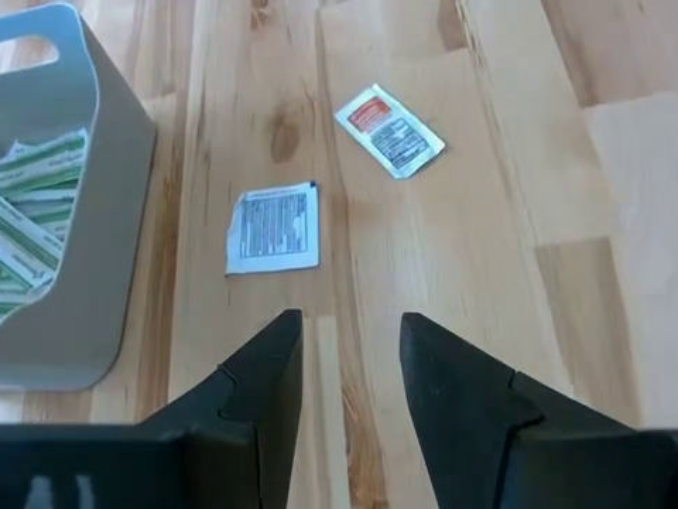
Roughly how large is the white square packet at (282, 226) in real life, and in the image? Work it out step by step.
True size: about 5.1 cm
Endpoints: (228, 230), (318, 225)
Size in pixels = sqrt((318 - 228)^2 + (230 - 225)^2) = 90 px
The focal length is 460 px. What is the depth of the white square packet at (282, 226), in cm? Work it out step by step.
Distance = focal length * true size / size in pixels = 460 * 5.1 / 90 = 26.1 cm
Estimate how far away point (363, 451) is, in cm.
19.4
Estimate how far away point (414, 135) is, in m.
0.25
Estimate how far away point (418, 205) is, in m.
0.23
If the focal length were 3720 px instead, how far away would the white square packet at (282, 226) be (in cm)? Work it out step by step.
Distance = focal length * true size / size in pixels = 3720 * 5.1 / 90 = 210.8 cm
